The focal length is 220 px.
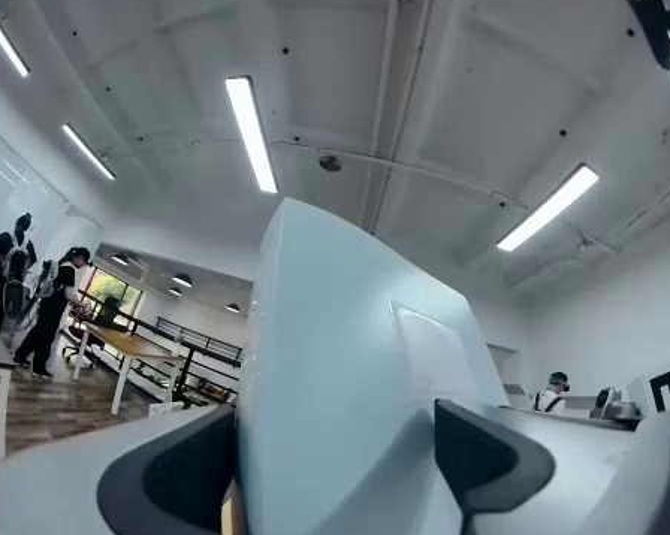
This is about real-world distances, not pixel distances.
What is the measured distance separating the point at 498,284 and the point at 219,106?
197.67 inches

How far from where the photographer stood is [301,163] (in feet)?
10.146

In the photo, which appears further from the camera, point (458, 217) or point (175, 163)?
point (175, 163)

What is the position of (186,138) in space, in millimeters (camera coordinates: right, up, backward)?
(-2353, 2128, -3051)

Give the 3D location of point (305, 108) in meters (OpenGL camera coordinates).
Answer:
(-0.331, 1.820, -2.330)

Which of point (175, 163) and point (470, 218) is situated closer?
point (470, 218)

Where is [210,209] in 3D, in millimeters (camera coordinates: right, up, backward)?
(-2336, 1125, -3949)

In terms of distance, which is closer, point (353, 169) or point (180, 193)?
point (353, 169)

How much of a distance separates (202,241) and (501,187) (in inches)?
177.07

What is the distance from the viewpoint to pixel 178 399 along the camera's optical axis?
254.5 centimetres

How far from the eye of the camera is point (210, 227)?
12.410ft

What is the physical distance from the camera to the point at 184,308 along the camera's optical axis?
6.478 metres

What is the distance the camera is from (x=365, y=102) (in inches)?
82.37

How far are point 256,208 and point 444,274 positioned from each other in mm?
3427

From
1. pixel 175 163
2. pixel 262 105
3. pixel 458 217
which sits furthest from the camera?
pixel 175 163

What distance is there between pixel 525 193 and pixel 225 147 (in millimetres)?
4079

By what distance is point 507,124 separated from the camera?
1699mm

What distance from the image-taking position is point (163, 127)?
2900mm

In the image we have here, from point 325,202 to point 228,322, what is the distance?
5.015 m

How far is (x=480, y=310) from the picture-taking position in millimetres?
3202

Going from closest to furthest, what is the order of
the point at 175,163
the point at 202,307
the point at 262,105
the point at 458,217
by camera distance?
the point at 262,105, the point at 458,217, the point at 175,163, the point at 202,307

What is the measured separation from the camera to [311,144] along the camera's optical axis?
2.755 metres

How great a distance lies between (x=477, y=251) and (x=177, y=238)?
514.1 centimetres
